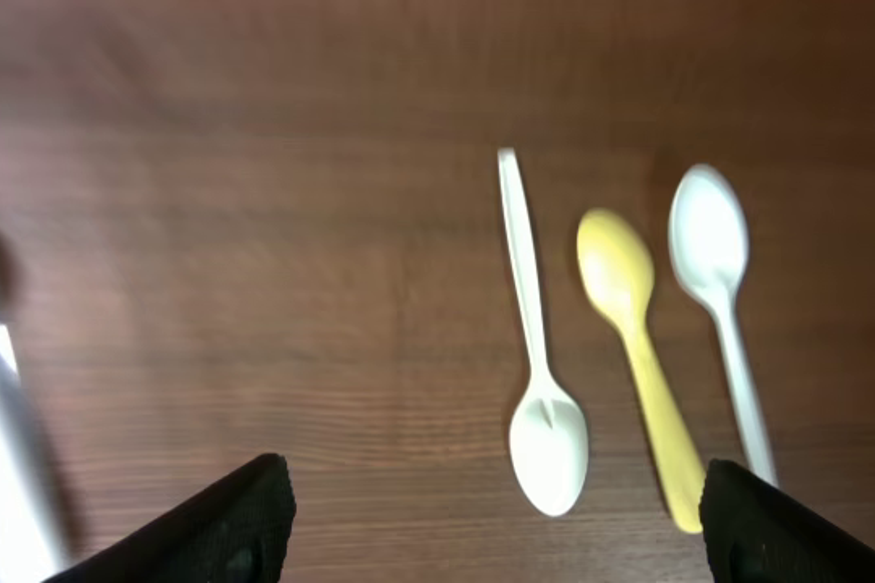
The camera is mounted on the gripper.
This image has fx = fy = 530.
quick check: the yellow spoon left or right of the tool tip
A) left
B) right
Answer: B
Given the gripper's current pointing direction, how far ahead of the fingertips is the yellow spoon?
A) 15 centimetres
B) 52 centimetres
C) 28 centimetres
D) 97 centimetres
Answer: A
